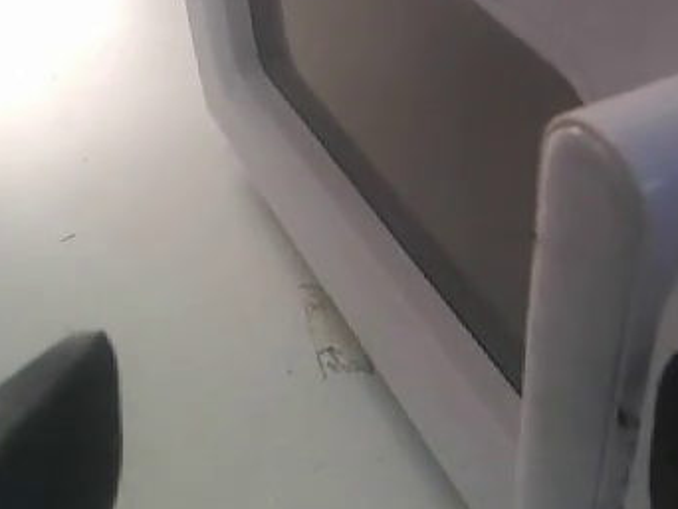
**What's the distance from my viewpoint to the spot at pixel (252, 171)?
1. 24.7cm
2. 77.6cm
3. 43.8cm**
3

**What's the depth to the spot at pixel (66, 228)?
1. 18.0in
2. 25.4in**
1

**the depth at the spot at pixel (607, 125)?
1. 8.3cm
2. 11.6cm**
2

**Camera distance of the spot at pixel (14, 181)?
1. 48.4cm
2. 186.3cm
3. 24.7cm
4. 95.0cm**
1

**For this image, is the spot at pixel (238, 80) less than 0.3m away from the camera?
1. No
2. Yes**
1

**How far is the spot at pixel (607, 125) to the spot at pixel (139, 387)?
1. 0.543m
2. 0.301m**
2

